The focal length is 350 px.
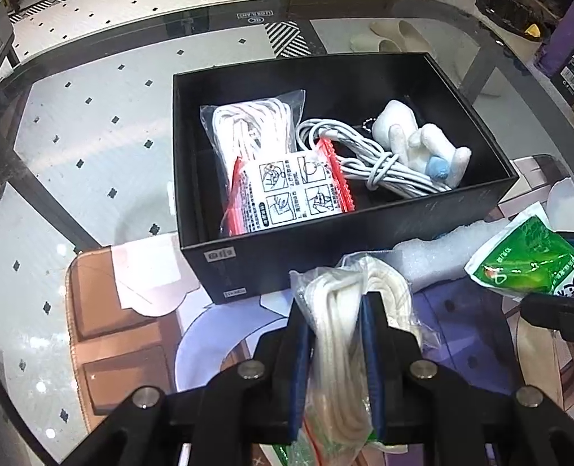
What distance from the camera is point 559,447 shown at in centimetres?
4.5

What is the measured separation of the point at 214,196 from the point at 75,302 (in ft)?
0.389

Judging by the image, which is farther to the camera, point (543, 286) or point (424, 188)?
point (424, 188)

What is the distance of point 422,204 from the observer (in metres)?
0.150

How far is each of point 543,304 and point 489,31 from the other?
44.0 centimetres

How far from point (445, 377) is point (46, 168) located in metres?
0.971

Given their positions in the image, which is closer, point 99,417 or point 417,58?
point 99,417

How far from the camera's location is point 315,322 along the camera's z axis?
10.9cm

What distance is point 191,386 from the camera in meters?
0.180

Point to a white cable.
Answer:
[369, 160]

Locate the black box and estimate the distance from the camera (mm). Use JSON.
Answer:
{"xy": [211, 177], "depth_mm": 208}

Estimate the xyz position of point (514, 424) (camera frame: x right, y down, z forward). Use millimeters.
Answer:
(49, 45, 57)

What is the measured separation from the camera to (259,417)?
71 mm

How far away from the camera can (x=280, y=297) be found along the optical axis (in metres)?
0.205

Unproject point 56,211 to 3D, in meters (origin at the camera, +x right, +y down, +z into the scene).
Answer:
(-0.356, -0.026, 0.444)

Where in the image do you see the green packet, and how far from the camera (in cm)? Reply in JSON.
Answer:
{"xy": [528, 262], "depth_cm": 12.3}

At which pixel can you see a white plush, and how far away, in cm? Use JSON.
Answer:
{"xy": [420, 143], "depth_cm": 19.7}

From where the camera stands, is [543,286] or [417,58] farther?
[417,58]

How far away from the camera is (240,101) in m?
0.212

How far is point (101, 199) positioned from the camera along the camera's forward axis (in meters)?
0.714
